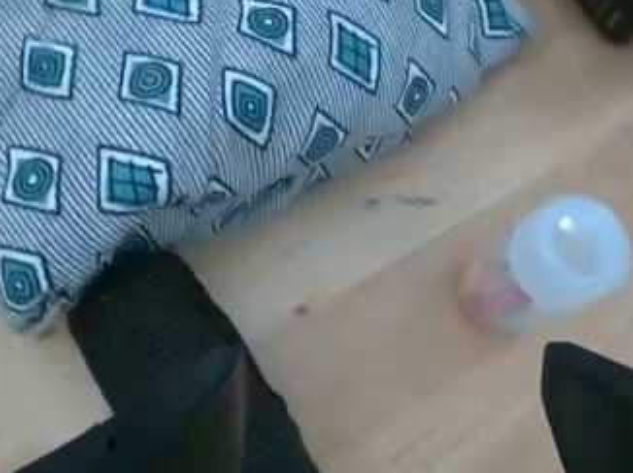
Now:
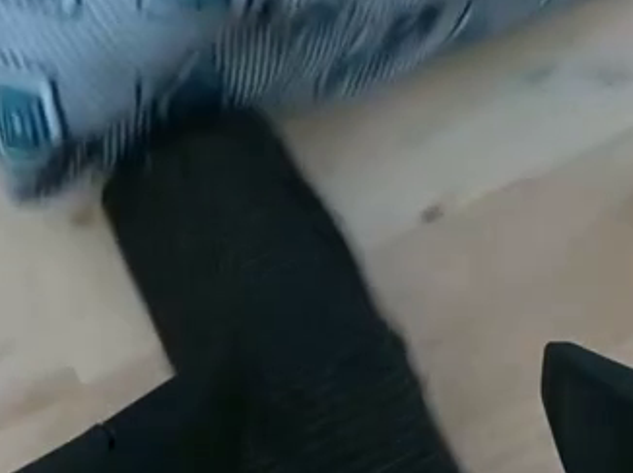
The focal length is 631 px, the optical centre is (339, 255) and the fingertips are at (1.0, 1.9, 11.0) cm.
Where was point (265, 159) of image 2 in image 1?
[182, 284]
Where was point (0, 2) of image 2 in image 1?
[3, 207]
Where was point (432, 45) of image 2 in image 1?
[294, 190]
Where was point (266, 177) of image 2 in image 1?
[183, 300]
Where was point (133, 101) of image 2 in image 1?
[94, 261]
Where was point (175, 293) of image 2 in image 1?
[127, 383]
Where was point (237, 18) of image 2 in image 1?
[161, 206]
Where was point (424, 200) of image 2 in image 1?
[294, 300]
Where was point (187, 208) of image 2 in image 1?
[132, 326]
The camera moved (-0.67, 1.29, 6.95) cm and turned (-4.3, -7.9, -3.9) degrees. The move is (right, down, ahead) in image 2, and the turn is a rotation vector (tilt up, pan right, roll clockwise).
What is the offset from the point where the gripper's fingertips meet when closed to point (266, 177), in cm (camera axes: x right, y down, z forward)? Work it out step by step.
In image 1: (183, 300)
Lens distortion: small
Without the rotation = (183, 300) rotated by (4.3, 7.9, 3.9) degrees = (272, 245)
Shift in y = 245 - 177 = 68 px
Pixels from centre = 245 - 255 = -10 px
Depth = (focal length * move down - pixels from centre * move ahead) / shift = (631 * 1.29 - (-10) * 6.95) / 68 = (813.99 - (-69.5)) / 68 = 883.49 / 68 = 13.0 cm
Right of the camera = (x - centre x) * depth / focal length = (266 - 339) * 13.0 / 631 = -1.5 cm
Down from the camera = (y - centre y) * depth / focal length = (177 - 255) * 13.0 / 631 = -1.6 cm
Offset = (right, down, depth) - fingertips = (-1.5, -1.6, 13.0) - (1.0, 1.9, 11.0) = (-2.5, -3.5, 2.0) cm
Between the fingers? no
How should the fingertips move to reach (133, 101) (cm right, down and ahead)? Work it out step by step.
In image 1: (94, 261)
Lens distortion: small
Without the rotation = (94, 261) rotated by (4.3, 7.9, 3.9) degrees = (191, 201)
Shift in y = 201 - 101 = 100 px
Pixels from centre = 201 - 255 = -54 px
Depth = (focal length * move down - pixels from centre * move ahead) / shift = (631 * 1.29 - (-54) * 6.95) / 100 = (813.99 - (-375.3)) / 100 = 1189.29 / 100 = 11.9 cm
Right of the camera = (x - centre x) * depth / focal length = (133 - 339) * 11.9 / 631 = -3.9 cm
Down from the camera = (y - centre y) * depth / focal length = (101 - 255) * 11.9 / 631 = -2.9 cm
Offset = (right, down, depth) - fingertips = (-3.9, -2.9, 11.9) - (1.0, 1.9, 11.0) = (-4.9, -4.8, 0.9) cm
Between the fingers? no
